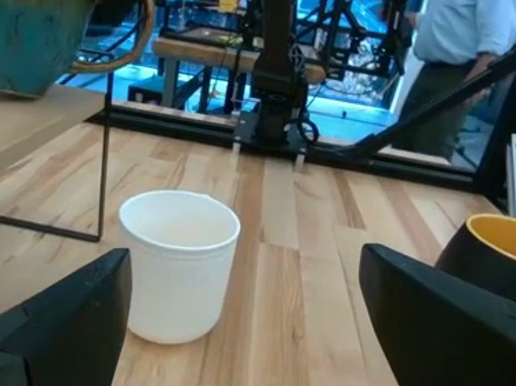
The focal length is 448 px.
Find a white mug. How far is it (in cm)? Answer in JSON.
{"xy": [178, 266], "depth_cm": 28.9}
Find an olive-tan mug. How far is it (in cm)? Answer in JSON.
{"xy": [21, 10], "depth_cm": 27.4}
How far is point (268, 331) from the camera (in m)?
0.362
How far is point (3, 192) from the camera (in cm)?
51.2
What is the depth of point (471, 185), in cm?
73.8
